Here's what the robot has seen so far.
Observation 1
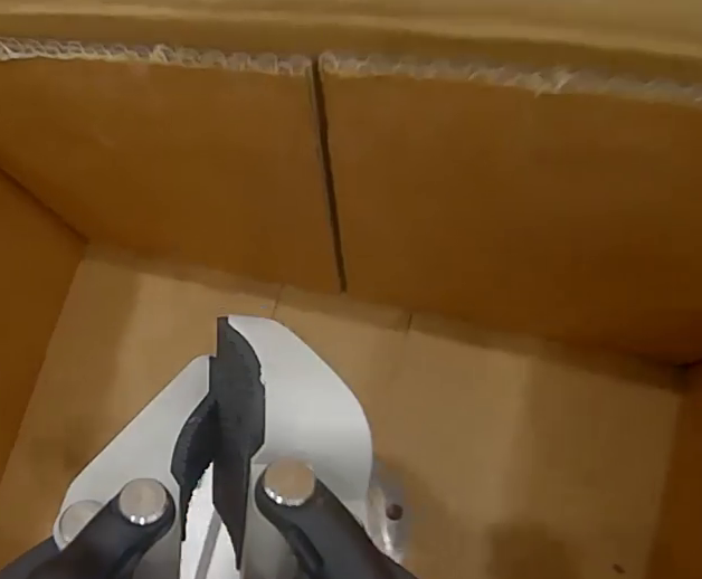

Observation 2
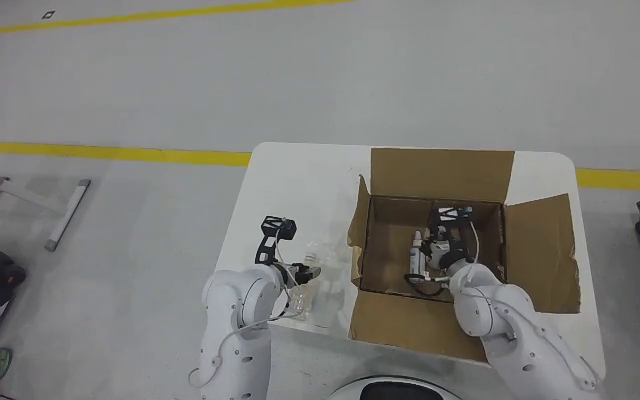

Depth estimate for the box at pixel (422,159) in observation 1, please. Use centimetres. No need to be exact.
About 16 centimeters
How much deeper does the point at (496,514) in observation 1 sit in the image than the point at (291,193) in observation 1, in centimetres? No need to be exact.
About 4 centimeters
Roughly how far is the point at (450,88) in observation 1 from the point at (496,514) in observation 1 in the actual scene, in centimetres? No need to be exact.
About 17 centimeters
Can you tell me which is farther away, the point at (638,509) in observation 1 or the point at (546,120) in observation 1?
The point at (638,509) in observation 1
